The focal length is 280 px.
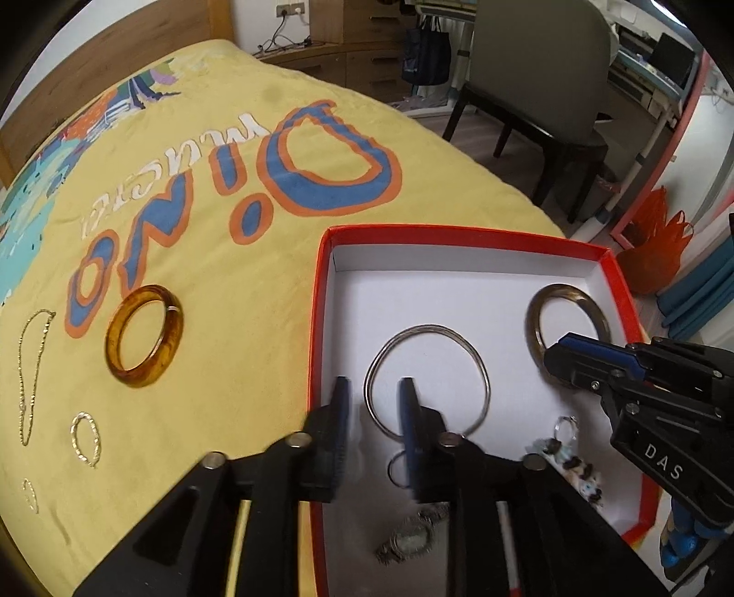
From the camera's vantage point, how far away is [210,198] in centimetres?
19.6

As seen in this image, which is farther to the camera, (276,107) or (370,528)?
(276,107)

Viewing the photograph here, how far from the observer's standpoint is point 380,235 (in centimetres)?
15.2

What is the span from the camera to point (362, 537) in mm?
111

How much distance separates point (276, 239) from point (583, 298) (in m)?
0.226

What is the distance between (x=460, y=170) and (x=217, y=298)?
9.85 inches

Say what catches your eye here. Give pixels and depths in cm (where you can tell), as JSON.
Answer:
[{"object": "bead bracelet", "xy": [574, 469]}, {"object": "watch", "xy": [411, 537], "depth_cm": 10.6}, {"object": "brown bangle", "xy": [532, 322]}, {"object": "thin silver bangle", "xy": [460, 341]}, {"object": "amber bangle", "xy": [145, 342]}, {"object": "red box", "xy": [321, 294], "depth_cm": 13.6}]

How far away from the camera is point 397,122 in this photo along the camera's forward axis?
0.297 meters

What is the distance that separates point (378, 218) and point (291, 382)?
0.128 meters

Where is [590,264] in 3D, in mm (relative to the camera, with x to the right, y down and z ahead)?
(166, -37, 167)

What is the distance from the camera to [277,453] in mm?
70

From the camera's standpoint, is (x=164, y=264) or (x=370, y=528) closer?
(x=370, y=528)

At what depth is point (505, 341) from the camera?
0.160 metres

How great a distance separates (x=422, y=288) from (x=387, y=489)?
0.119m

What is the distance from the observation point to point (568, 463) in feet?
0.395

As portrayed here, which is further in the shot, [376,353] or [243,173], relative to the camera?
[243,173]

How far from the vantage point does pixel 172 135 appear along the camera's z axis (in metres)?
0.293

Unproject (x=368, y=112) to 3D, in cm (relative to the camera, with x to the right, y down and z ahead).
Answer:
(-0.7, -26.4, 30.4)
